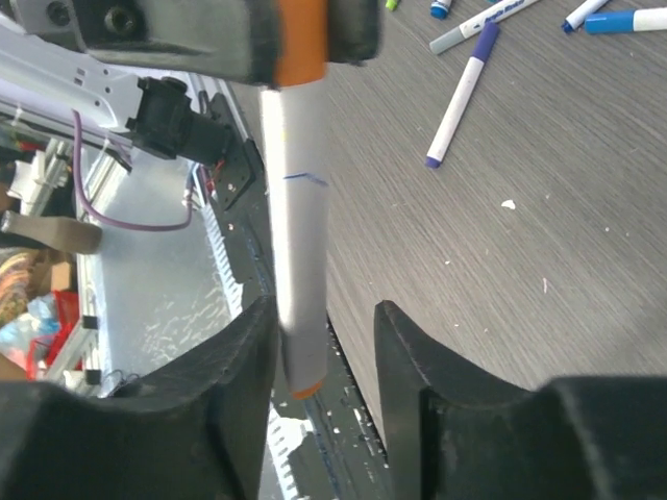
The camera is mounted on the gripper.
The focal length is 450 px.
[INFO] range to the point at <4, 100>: 755 mm
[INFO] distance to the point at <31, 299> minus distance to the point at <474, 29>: 2820 mm
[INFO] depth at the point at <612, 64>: 296 mm
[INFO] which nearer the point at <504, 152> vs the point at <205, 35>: the point at <205, 35>
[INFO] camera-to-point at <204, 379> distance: 80 mm
